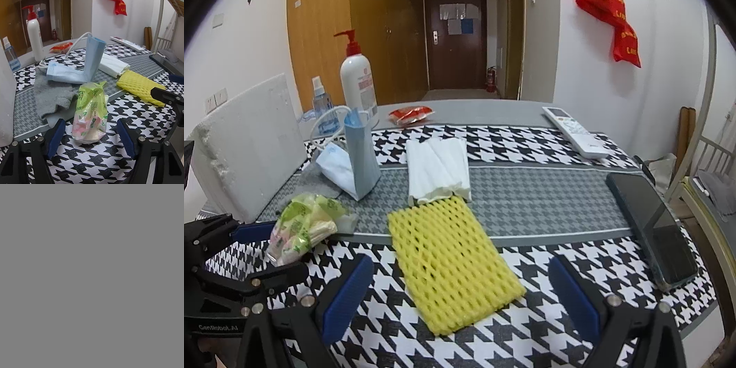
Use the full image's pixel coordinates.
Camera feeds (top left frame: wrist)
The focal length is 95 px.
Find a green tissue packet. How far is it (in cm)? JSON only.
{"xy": [90, 111], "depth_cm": 11.2}
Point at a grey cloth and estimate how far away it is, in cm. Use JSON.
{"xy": [50, 95], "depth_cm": 16.7}
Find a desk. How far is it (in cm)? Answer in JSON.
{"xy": [105, 161], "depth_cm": 9.9}
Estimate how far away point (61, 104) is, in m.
0.111
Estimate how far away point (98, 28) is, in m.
1.121
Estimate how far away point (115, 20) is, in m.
1.120
